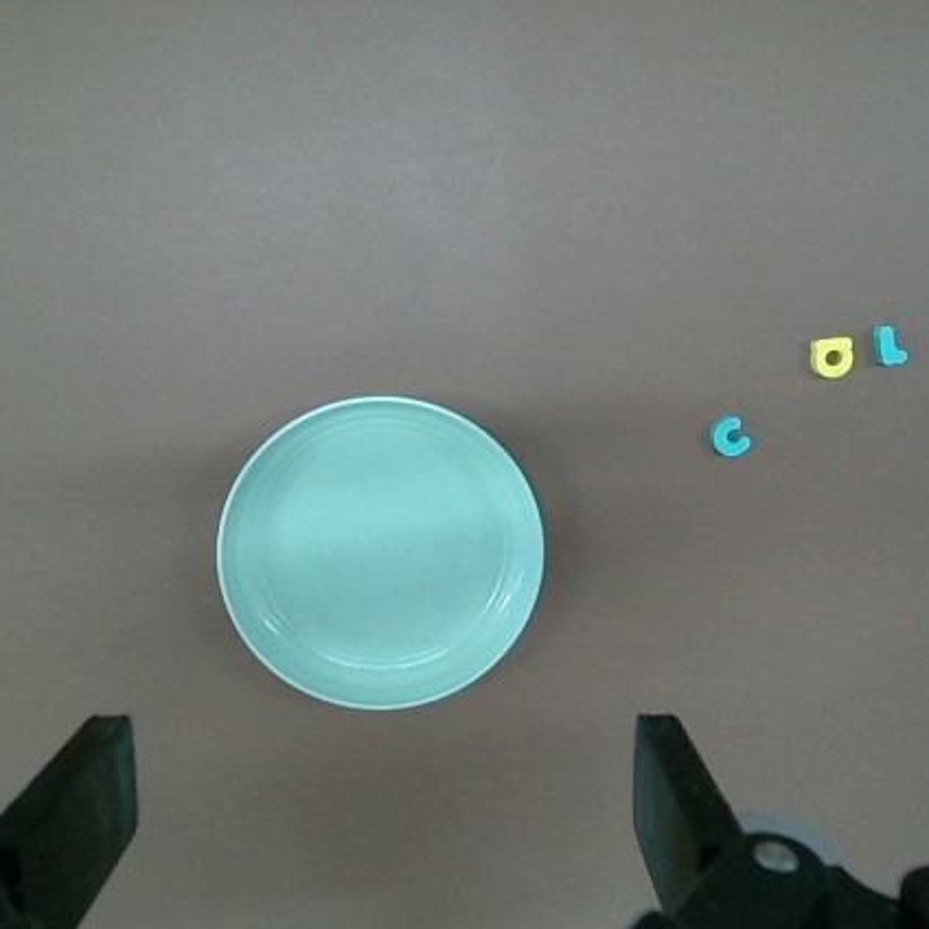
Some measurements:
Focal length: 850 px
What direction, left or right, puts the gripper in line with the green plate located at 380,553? Should be left.
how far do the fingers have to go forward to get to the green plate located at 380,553 Looks like 14.6 inches.
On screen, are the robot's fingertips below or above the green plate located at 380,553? In the frame, the robot's fingertips are below the green plate located at 380,553.
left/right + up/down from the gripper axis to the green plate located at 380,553 It's 1.1 inches to the left and 2.3 inches down in the gripper's frame.
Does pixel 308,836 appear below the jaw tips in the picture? Yes.
